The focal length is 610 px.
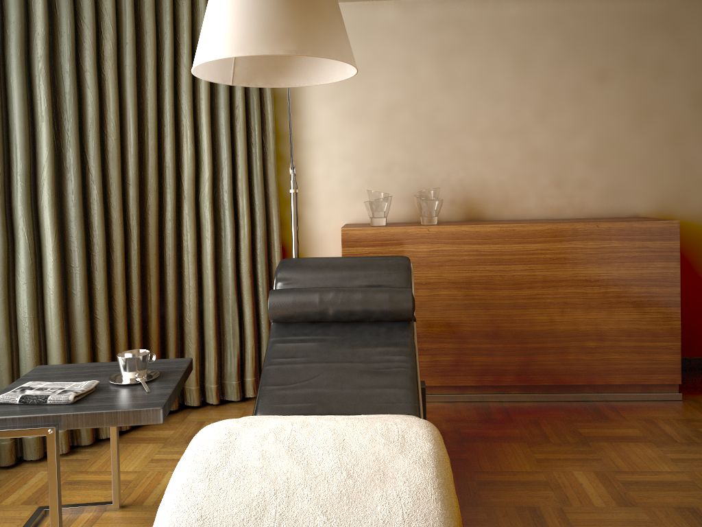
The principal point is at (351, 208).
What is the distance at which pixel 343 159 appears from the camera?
11.5ft

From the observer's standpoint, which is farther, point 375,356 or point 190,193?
point 190,193

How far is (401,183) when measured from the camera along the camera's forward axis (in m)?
3.49

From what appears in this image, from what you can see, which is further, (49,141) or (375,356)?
(49,141)

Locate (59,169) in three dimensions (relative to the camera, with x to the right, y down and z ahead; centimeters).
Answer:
(-125, -17, 260)

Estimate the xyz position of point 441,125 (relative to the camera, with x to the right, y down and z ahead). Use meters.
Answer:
(0.52, -0.47, 3.46)

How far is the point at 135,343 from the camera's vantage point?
2819mm

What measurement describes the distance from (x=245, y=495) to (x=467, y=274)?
1.98m

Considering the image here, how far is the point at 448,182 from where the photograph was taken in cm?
347

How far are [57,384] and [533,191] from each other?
260cm

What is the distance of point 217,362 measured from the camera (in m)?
3.08

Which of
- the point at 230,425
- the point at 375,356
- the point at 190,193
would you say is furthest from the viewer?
the point at 190,193

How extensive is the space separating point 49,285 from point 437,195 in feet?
6.14

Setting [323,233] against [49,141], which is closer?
[49,141]

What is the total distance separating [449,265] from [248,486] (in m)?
1.94

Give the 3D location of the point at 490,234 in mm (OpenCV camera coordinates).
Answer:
(698, 127, 3031)

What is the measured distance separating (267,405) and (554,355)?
5.33ft

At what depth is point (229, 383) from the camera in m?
3.12

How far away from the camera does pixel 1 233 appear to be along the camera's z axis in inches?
94.8

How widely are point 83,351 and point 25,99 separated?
108 centimetres

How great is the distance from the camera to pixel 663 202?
3.41 meters

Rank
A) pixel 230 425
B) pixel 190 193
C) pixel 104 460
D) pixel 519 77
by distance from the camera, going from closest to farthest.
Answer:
pixel 230 425 → pixel 104 460 → pixel 190 193 → pixel 519 77

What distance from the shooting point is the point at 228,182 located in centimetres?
311
